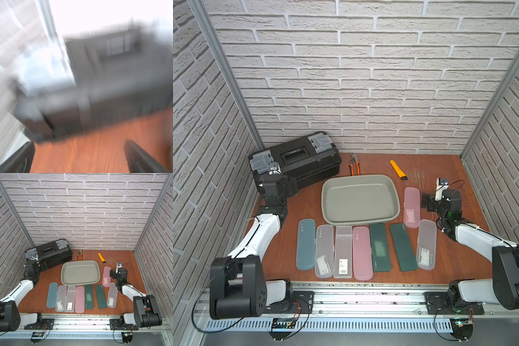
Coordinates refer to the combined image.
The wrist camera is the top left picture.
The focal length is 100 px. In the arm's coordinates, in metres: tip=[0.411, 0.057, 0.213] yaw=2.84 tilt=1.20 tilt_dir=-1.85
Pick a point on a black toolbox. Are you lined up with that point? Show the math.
Black toolbox: pixel (116, 90)
Going straight down, the gripper lands at: (85, 166)
Gap right in the picture ~ 0.056 m
Gap up in the picture ~ 0.074 m
Picture right, in the arm's axes = (cos(yaw), sin(yaw)) = (cos(2.84), sin(2.84)) = (-0.955, 0.297)
Picture up, in the arm's axes = (-sin(yaw), cos(yaw)) = (-0.297, -0.955)
Move = gap right * picture right + gap up * picture up = 0.056 * (-0.955, 0.297) + 0.074 * (-0.297, -0.955) = (-0.075, -0.054) m
Target = tip + move = (0.411, 0.057) + (-0.075, -0.054) = (0.336, 0.003) m
Distance to move = sqrt((-0.075)**2 + (-0.054)**2) = 0.092 m
Lined up (within 0.02 m)? 0.092 >= 0.02, so no
